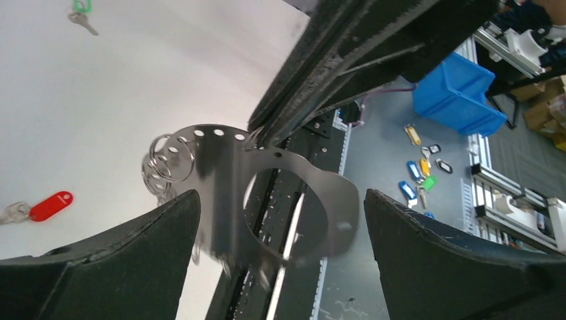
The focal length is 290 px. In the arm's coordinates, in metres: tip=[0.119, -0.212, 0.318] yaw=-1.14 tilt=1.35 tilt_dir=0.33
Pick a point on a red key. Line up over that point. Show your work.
Red key: pixel (59, 200)
Where the gripper would land: (199, 260)
Error right in the picture ≈ -0.187 m
Error up in the picture ≈ 0.066 m
Picture right, in the arm's axes = (cos(yaw), sin(yaw)) = (cos(-1.14), sin(-1.14)) = (0.418, -0.909)
Picture up, in the arm's axes = (-sin(yaw), cos(yaw)) = (0.909, 0.418)
Move = error right × picture right + error up × picture up = -0.187 × (0.418, -0.909) + 0.066 × (0.909, 0.418) = (-0.018, 0.198) m
New position = tip + move = (0.119, -0.212) + (-0.018, 0.198) = (0.101, -0.014) m
Distance to move = √((-0.018)² + 0.198²) = 0.199 m
Already lined up (within 0.02 m)? 0.199 ≥ 0.02, so no
